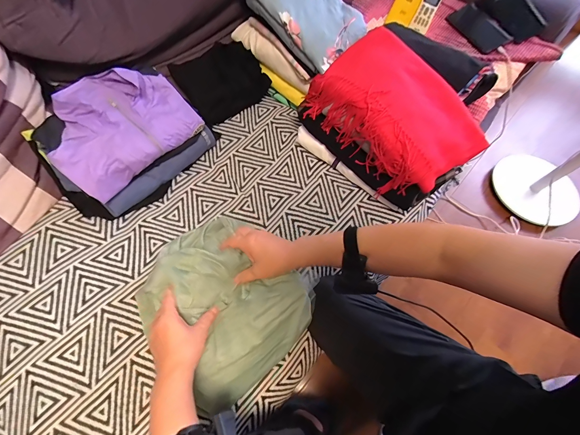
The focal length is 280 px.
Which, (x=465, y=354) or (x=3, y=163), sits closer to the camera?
(x=465, y=354)

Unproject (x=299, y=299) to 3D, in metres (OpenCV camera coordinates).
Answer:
(0.016, 0.142, 0.487)

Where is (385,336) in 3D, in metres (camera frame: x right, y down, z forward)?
(0.168, 0.210, 0.496)

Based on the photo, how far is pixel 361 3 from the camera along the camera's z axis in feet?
2.505

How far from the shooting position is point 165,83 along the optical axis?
63.7 cm

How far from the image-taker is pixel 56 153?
531 mm

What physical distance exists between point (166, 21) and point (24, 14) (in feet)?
0.848

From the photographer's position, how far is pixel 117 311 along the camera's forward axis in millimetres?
550

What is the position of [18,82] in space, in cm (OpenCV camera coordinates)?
(-55.7, -27.7, 57.7)

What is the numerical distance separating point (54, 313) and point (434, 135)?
81.4cm

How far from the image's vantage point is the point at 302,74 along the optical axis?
2.267 feet

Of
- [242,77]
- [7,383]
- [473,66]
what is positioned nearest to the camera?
[7,383]

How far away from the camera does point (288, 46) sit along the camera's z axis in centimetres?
66.3

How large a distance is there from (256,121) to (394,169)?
15.98 inches

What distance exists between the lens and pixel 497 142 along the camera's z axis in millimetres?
1349

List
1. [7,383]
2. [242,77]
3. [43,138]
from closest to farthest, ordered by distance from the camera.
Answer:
[7,383] < [43,138] < [242,77]

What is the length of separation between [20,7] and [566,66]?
195.1 centimetres

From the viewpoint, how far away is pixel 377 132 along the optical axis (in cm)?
56.0

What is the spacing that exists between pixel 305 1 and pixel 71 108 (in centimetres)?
54.1

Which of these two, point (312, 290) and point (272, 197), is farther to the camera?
point (272, 197)

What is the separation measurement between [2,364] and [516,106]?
2055 millimetres

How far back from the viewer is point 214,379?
17.98 inches
